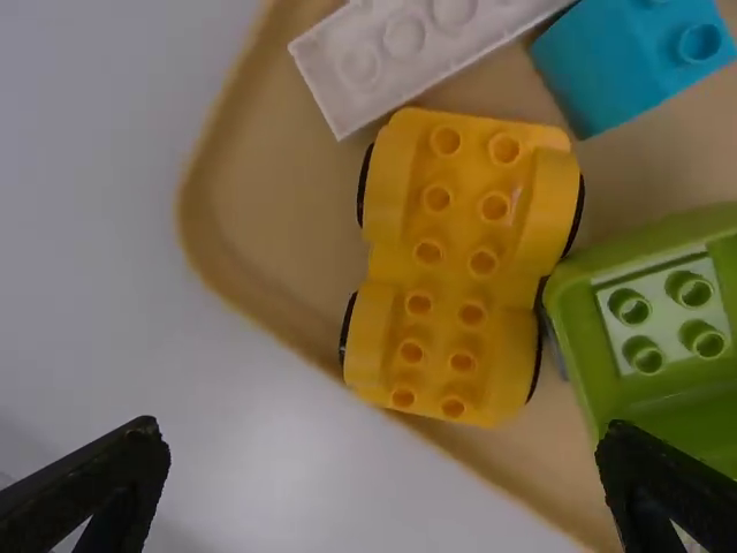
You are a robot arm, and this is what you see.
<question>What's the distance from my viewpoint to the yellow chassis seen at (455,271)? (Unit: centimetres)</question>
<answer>Approximately 13.5 centimetres.</answer>
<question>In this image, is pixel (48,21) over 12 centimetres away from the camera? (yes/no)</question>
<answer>Yes.</answer>
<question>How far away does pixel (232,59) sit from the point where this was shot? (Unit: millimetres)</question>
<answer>Approximately 152 millimetres.</answer>
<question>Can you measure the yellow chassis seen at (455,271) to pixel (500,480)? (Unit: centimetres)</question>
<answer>Approximately 9.1 centimetres.</answer>
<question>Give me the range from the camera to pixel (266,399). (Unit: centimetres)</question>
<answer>Approximately 18.5 centimetres.</answer>
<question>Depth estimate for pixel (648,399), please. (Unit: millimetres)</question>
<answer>Approximately 120 millimetres.</answer>
